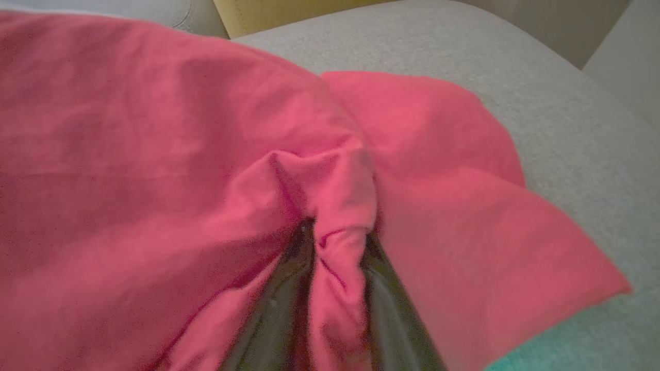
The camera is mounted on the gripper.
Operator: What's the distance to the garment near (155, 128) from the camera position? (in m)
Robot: 0.10
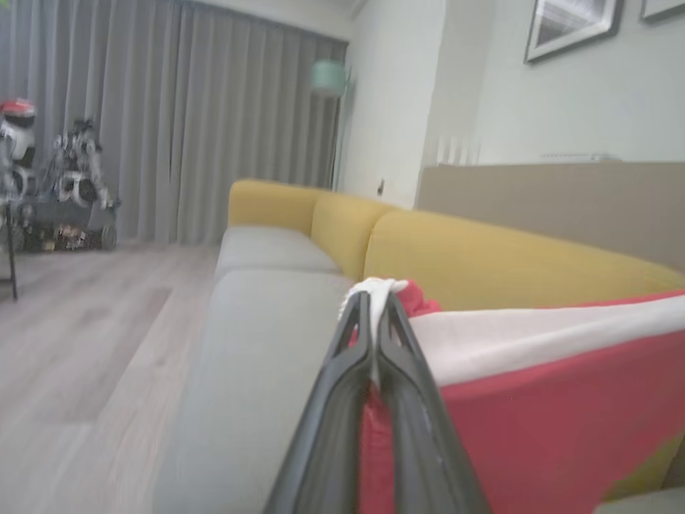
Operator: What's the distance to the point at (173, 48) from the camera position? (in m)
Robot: 3.11
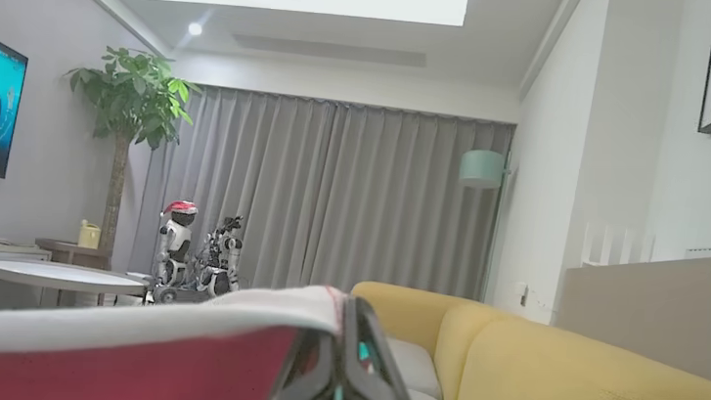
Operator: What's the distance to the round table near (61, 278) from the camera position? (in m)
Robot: 2.04
